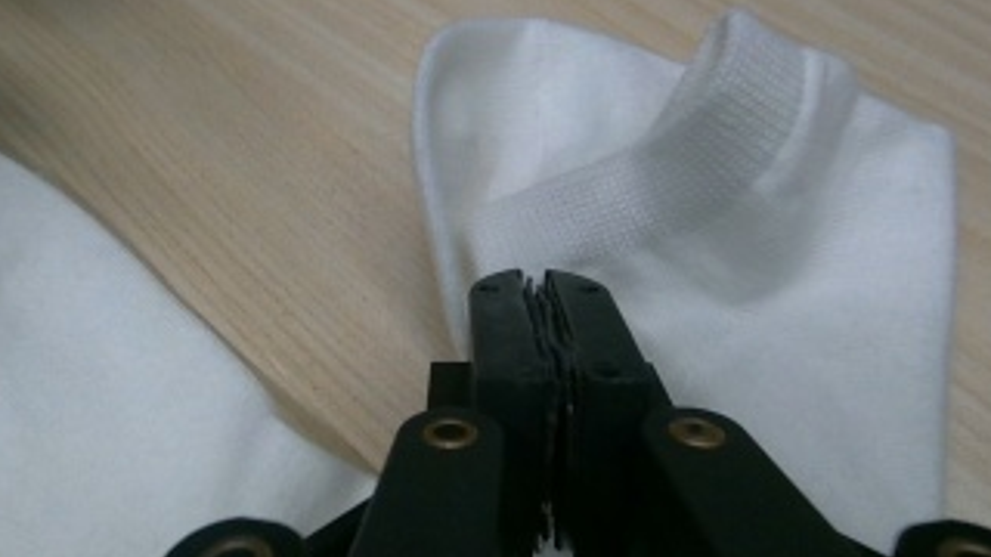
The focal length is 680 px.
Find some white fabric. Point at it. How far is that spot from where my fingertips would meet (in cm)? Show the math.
Where the fingertips would meet: pixel (526, 323), depth ≈ 11.2 cm
White fabric: pixel (716, 184), depth ≈ 9.2 cm
Forward = object depth − fingertip depth = 9.2 − 11.2 = -2.0 cm
Right of the fingertips ≈ 2.5 cm
Down from the fingertips ≈ -2.0 cm
Total distance = √(forward² + right² + down²) = √((-2.0)² + 2.5² + (-2.0)²) = 3.8 cm
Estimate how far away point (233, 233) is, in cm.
12.9
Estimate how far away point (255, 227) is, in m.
0.130
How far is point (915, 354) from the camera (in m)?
0.092
